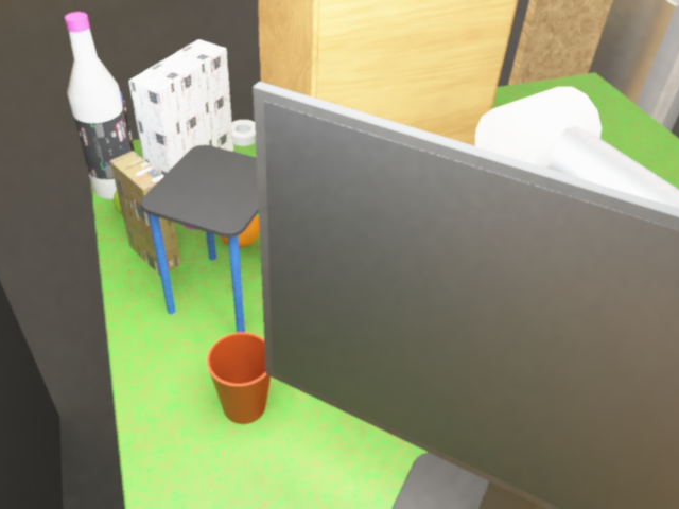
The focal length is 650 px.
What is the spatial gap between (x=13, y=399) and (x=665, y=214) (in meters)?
1.265

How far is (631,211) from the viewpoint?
0.374 meters

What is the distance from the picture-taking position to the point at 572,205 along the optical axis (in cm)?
38.8

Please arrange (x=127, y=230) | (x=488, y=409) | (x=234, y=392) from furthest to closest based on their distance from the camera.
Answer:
1. (x=127, y=230)
2. (x=234, y=392)
3. (x=488, y=409)

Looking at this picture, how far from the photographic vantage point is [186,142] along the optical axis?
1.074m

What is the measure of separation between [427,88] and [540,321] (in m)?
0.507

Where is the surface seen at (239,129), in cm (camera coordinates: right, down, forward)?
(-19.4, -24.0, 125.0)

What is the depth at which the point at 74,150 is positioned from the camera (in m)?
2.583

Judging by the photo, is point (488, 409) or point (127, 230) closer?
point (488, 409)

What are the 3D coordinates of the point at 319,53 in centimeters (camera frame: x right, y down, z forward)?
(-2.4, -24.1, 78.1)

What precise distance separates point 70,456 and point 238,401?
1101 mm

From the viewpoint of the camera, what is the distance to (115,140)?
1025mm

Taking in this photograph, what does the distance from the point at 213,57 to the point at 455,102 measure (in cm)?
40.5

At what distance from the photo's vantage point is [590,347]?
44.8cm

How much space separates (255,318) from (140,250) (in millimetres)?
216

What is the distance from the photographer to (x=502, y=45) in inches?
34.90

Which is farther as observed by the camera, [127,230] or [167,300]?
[127,230]

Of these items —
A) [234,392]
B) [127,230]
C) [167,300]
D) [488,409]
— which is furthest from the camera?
[127,230]

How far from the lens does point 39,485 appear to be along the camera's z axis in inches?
53.11

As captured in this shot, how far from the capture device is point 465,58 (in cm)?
87.6

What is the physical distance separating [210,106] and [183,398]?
51.6cm

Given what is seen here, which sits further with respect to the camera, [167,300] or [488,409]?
[167,300]

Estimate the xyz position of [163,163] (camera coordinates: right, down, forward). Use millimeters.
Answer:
(-290, -150, 1064)
